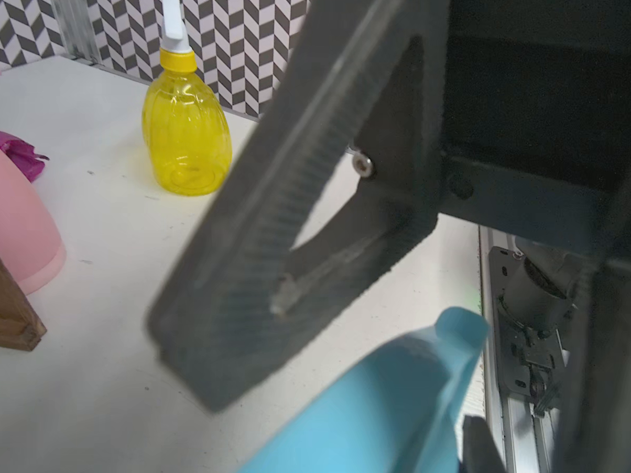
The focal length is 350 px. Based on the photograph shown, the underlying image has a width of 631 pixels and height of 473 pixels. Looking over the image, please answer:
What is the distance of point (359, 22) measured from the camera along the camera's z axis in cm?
5.3

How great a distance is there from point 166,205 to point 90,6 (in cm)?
41.3

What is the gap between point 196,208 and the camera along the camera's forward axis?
1.334 feet

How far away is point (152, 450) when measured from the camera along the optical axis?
0.825 ft

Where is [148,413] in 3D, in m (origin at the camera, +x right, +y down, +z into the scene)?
(-0.112, 0.114, 0.267)

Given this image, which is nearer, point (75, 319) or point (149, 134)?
point (75, 319)

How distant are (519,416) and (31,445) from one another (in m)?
0.35

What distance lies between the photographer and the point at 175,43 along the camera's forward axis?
1.093ft

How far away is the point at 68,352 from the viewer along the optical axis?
0.956ft

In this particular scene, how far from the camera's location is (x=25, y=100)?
544 mm

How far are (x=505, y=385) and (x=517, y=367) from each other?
24 millimetres

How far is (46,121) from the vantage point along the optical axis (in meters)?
0.51

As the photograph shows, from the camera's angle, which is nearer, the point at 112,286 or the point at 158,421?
the point at 158,421

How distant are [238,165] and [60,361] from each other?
30.2cm

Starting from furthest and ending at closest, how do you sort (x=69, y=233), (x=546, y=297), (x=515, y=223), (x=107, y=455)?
(x=69, y=233), (x=546, y=297), (x=107, y=455), (x=515, y=223)

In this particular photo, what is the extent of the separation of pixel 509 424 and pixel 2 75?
776 millimetres

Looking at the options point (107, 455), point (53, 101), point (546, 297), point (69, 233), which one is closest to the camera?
point (107, 455)

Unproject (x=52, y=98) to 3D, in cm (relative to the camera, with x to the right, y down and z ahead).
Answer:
(-36.2, -18.2, 55.5)

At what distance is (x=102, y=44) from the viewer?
64.0 centimetres

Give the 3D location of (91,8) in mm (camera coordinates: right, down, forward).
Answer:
(-344, -337, 607)

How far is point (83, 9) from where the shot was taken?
609mm

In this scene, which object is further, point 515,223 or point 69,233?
point 69,233

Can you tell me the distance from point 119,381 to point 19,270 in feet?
0.39
